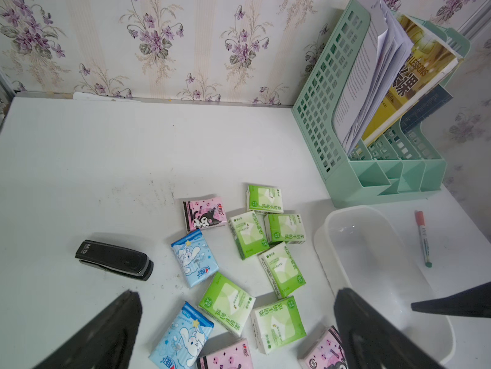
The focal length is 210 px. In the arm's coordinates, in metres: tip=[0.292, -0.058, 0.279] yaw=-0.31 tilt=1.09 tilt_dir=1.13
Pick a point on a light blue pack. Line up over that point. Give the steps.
Light blue pack: pixel (176, 352)
Where the gripper would land: (196, 323)
Gap right in the image ≈ -0.024 m
Gap up in the image ≈ -0.031 m
Image right, in the arm's axes = (cos(yaw), sin(yaw)) = (cos(-0.31), sin(-0.31)) = (0.952, -0.305)
Image up, in the arm's axes = (-sin(yaw), cos(yaw)) = (0.305, 0.952)
Move = gap right · image right + gap up · image up = -0.024 · (0.952, -0.305) + (-0.031) · (0.305, 0.952) = (-0.032, -0.022) m
Target = tip + move = (0.292, -0.058) + (-0.032, -0.022) = (0.260, -0.080) m
Length of the move = √((-0.032)² + (-0.022)²) = 0.039 m
Already lined up (within 0.02 m)? 0.039 ≥ 0.02, so no
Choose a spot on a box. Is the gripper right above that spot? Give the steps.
Box: pixel (278, 263)
Where the gripper would land: (196, 323)
Gap right in the image ≈ 0.136 m
Gap up in the image ≈ 0.086 m
Image right, in the arm's axes = (cos(yaw), sin(yaw)) = (cos(-0.31), sin(-0.31)) = (0.952, -0.305)
Image up, in the arm's axes = (-sin(yaw), cos(yaw)) = (0.305, 0.952)
Move = gap right · image right + gap up · image up = 0.136 · (0.952, -0.305) + 0.086 · (0.305, 0.952) = (0.156, 0.040) m
Target = tip + move = (0.292, -0.058) + (0.156, 0.040) = (0.448, -0.018) m
Length of the move = √(0.156² + 0.040²) = 0.161 m
Lined up (within 0.02 m)? 0.161 ≥ 0.02, so no
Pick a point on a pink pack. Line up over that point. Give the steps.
Pink pack: pixel (204, 213)
Where the gripper would land: (196, 323)
Gap right in the image ≈ -0.004 m
Gap up in the image ≈ 0.159 m
Image right, in the arm's axes = (cos(yaw), sin(yaw)) = (cos(-0.31), sin(-0.31)) = (0.952, -0.305)
Image up, in the arm's axes = (-sin(yaw), cos(yaw)) = (0.305, 0.952)
Move = gap right · image right + gap up · image up = -0.004 · (0.952, -0.305) + 0.159 · (0.305, 0.952) = (0.045, 0.153) m
Target = tip + move = (0.292, -0.058) + (0.045, 0.153) = (0.337, 0.095) m
Length of the move = √(0.045² + 0.153²) = 0.159 m
Already lined up (within 0.02 m)? 0.159 ≥ 0.02, so no
